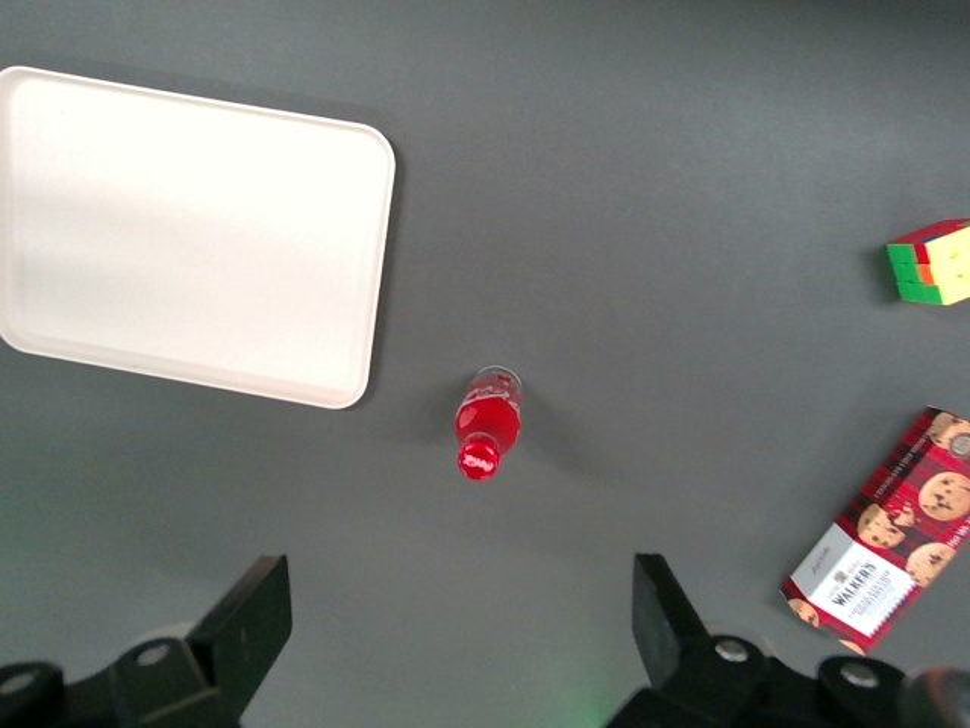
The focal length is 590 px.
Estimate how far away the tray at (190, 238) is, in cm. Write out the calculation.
True size ≈ 27.0 cm
Edges: (158, 375), (205, 99)
Size in the image = √((205 - 158)² + (375 - 99)²) = 280 px
Distance from the camera = focal length · true size / size in the image = 590 · 27.0 / 280 = 56.9 cm
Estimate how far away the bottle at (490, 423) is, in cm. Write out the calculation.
True size ≈ 5.2 cm
Edges: (455, 423), (520, 423)
Size in the image = 520 - 455 = 65 px
Distance from the camera = focal length · true size / size in the image = 590 · 5.2 / 65 = 47.2 cm
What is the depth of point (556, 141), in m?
0.53
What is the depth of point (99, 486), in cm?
61.3
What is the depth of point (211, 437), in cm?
59.7
